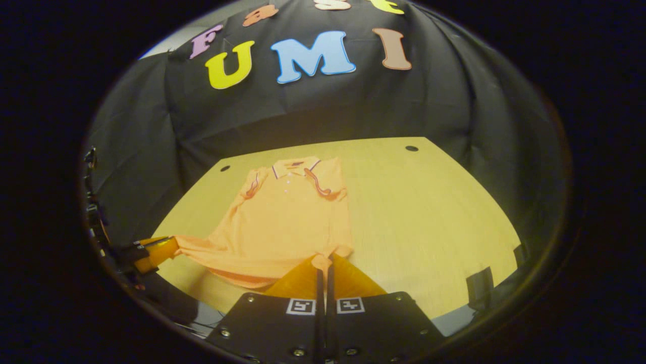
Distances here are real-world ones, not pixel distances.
Distance of the spot at (x=284, y=130) relative to the spot at (x=284, y=188)? Tell me briefly.
I'd say 16.0 in.
Estimate how far from the lens the spot at (x=359, y=295) is. Tell me briefly.
It's 3.0 in away.
Based on this photo, what's the distance between the spot at (x=359, y=295) and the spot at (x=279, y=188)? Tell me briefly.
16.4 in or so.
quick q: the spot at (x=296, y=215) under 30 in from the cam? (yes/no)
yes
How far is the spot at (x=198, y=108) located from the spot at (x=296, y=215)? Tell me briefly.
It comes to 36.5 in.
Depth reading at the spot at (x=279, y=188)? Tell me briefly.
It's 18.1 in away.
What's the distance to the spot at (x=284, y=188) from the camera position? Tell me briefly.
The depth is 17.9 in.
